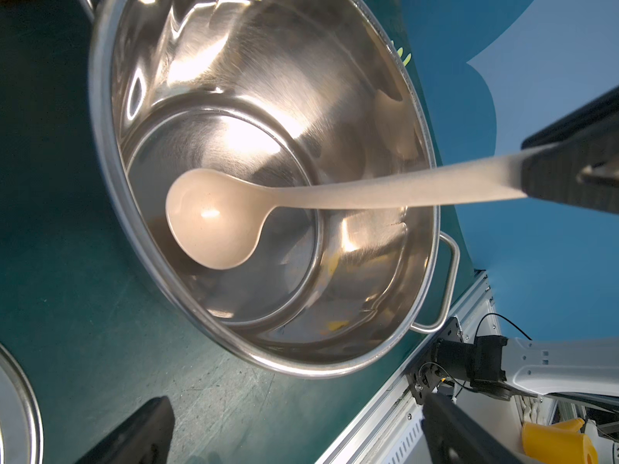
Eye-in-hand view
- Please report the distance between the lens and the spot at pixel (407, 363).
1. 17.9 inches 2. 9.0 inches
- 1.
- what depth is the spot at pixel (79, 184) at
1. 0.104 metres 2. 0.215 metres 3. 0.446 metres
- 2.
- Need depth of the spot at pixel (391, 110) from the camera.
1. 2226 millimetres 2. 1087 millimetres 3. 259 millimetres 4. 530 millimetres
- 3.
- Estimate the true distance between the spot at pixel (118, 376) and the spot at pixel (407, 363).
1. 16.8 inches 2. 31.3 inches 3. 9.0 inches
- 1.
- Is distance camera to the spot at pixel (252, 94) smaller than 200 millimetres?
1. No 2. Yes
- 1.
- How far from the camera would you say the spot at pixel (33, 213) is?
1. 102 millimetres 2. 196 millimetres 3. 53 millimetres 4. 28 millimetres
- 2.
